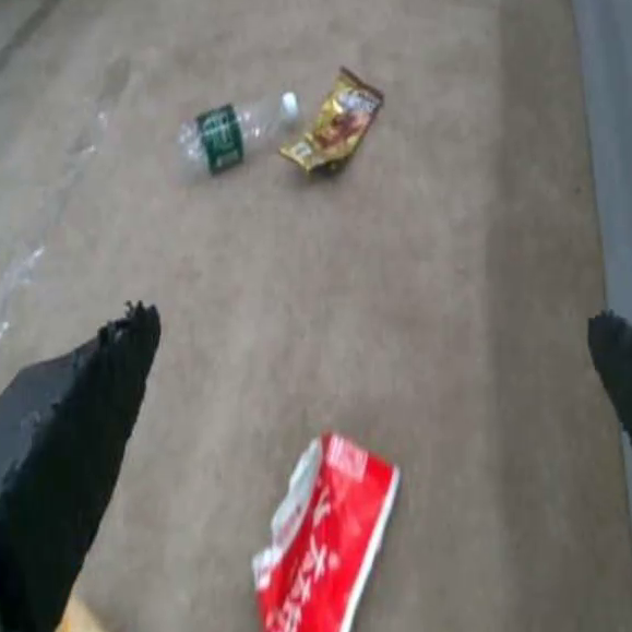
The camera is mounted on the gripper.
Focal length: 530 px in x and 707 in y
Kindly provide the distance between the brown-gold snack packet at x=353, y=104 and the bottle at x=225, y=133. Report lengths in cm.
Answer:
20.1 cm
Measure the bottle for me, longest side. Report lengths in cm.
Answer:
17.9 cm
